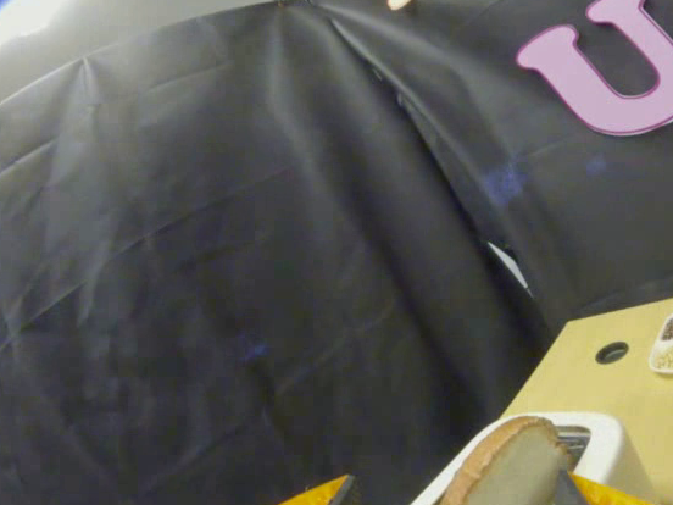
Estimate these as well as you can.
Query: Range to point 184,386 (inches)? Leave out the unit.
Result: 25.1
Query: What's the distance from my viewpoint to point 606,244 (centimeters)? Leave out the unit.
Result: 69.3
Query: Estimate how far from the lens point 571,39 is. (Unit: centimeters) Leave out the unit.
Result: 58.7
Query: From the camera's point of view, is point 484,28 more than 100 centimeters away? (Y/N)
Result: N.
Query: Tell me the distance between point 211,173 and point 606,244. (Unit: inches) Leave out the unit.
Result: 32.8
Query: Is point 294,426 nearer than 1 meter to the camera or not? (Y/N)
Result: Y.
